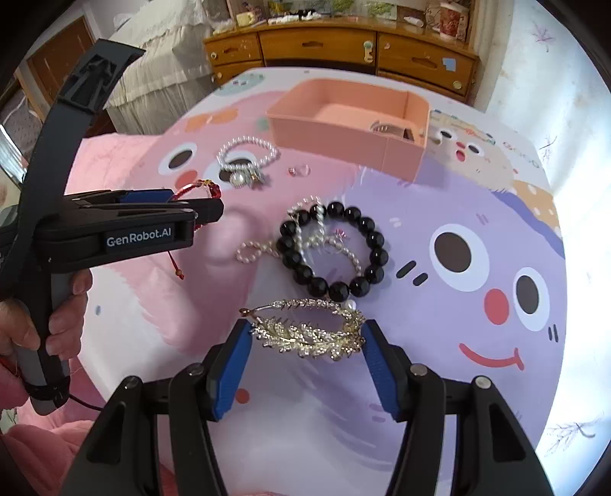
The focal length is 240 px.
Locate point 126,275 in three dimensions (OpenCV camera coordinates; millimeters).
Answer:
(-203, 14, 208)

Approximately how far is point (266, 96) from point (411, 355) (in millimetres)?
423

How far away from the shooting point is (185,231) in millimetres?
104

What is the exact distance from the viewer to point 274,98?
31.9cm

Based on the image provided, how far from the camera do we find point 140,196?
6.18 inches

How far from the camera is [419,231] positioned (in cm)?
19.1

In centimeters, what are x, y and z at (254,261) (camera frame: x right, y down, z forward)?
(-4.4, -0.1, 19.5)

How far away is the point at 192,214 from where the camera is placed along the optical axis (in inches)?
4.09

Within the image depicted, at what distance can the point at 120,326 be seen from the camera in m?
0.184

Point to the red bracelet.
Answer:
(202, 187)

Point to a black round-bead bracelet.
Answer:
(332,252)

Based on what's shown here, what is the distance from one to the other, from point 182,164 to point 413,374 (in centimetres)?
34.0

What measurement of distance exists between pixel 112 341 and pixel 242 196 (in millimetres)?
216

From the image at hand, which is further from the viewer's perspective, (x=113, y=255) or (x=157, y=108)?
(x=157, y=108)

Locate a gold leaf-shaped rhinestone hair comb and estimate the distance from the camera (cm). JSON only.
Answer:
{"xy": [309, 336], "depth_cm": 11.4}

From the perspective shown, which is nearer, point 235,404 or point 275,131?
point 235,404

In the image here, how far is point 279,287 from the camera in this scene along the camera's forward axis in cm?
18.3

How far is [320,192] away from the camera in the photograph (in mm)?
219

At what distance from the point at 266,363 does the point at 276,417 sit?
43mm

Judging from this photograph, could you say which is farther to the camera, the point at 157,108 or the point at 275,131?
the point at 157,108
